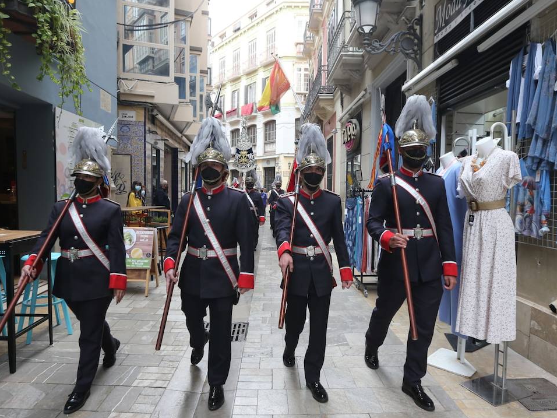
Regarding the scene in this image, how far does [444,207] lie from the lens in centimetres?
344

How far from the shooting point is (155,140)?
14889 mm

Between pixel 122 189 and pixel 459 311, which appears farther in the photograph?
pixel 122 189

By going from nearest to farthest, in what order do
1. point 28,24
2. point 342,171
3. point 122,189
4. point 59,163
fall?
point 28,24
point 59,163
point 122,189
point 342,171

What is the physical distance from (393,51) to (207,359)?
20.4 feet

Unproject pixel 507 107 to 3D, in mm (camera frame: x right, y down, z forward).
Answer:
(2438, -1076, 4446)

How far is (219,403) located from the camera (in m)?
3.23

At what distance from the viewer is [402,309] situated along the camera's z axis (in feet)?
19.9

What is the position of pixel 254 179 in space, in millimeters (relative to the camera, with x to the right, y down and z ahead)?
(-750, -935, 13215)

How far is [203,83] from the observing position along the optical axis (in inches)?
913

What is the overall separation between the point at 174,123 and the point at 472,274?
16245 millimetres

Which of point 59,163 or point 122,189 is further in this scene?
point 122,189

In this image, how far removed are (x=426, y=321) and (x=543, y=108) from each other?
232 cm

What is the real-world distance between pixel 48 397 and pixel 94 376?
370 mm

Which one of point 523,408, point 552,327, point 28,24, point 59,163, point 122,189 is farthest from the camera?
point 122,189

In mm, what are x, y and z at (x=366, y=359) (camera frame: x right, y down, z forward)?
(875, 1491, 4066)

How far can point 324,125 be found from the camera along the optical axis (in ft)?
65.4

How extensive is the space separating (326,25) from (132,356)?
56.7 feet

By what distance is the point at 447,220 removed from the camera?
11.2 ft

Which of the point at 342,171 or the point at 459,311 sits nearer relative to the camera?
the point at 459,311

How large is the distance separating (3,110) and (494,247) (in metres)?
7.82

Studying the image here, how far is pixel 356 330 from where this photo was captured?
201 inches

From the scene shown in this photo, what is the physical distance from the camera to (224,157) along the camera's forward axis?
134 inches
